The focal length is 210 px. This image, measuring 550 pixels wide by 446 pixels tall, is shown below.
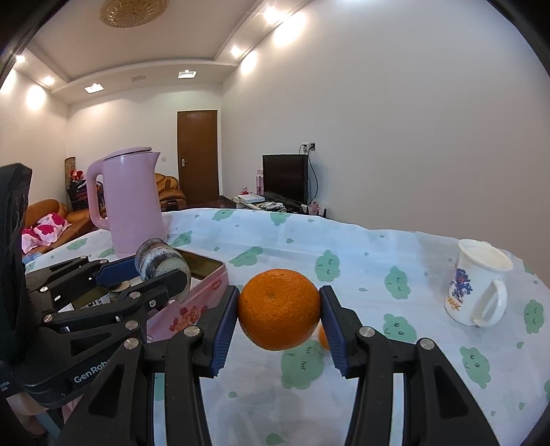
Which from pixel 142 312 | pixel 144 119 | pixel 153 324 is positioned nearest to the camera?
pixel 142 312

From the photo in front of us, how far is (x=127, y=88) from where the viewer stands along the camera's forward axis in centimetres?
259.4

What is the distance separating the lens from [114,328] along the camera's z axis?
0.233ft

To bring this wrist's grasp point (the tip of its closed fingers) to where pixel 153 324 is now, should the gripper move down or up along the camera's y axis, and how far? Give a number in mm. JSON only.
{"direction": "down", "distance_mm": 47}

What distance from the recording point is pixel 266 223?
0.420 metres

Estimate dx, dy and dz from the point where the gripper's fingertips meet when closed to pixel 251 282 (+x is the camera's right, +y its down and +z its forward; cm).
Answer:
(-1.6, -1.2, -1.7)

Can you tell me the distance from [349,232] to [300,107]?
1.871 meters

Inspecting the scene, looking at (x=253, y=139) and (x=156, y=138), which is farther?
(x=156, y=138)

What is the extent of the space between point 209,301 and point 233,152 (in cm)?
360.4

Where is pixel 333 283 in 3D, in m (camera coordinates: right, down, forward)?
(0.084, 0.072, 0.308)

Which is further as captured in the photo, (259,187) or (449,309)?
(259,187)

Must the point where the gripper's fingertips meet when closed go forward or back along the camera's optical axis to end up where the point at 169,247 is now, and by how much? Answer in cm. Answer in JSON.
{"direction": "forward", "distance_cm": 2.1}

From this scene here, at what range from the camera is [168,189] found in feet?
10.882

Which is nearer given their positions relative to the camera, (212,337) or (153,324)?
(212,337)

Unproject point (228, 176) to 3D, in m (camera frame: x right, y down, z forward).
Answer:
(-0.949, -1.147, 3.838)

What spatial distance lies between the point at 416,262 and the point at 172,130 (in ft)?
14.787

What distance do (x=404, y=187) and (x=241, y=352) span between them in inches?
51.02

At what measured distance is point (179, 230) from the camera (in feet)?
1.536

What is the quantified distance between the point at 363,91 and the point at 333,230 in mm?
1371

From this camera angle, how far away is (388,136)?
1.105m

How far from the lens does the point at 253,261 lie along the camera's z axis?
0.371 meters

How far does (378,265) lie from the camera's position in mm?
321

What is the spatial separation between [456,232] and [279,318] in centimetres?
123.5

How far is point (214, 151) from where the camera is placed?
403.6 cm

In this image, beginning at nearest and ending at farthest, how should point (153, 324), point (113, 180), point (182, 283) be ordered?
point (182, 283)
point (153, 324)
point (113, 180)

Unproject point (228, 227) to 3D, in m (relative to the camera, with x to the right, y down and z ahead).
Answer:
(-0.105, -0.019, 0.437)

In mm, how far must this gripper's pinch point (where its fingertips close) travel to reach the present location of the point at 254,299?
29
